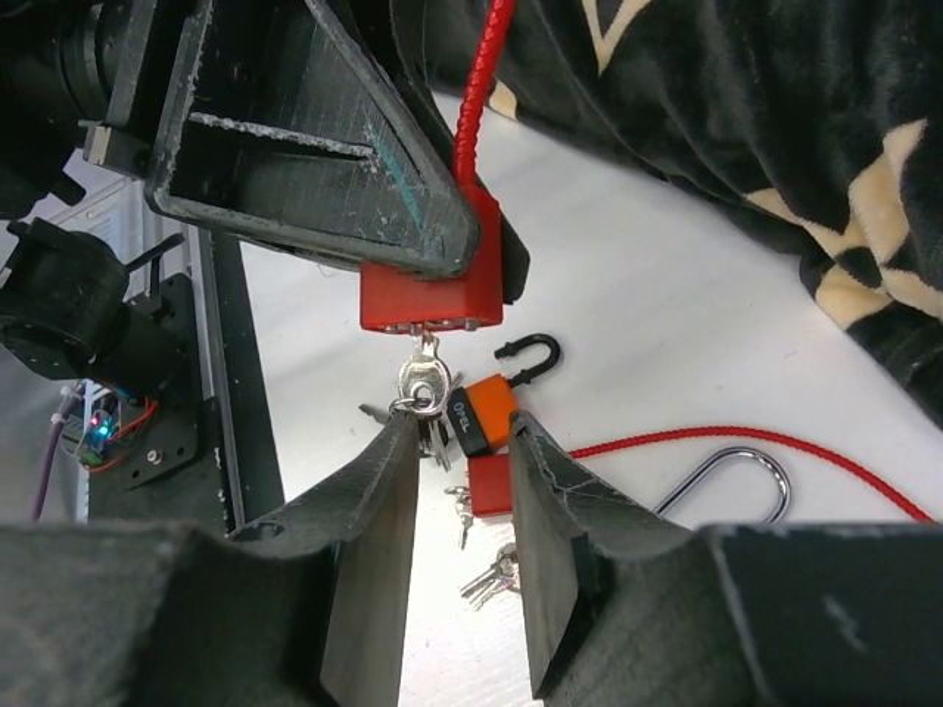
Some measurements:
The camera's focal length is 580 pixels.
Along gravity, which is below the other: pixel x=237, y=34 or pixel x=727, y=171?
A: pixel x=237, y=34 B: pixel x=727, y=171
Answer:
B
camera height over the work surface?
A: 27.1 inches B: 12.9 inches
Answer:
B
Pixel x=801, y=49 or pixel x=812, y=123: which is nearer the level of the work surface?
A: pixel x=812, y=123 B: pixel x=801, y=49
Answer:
A
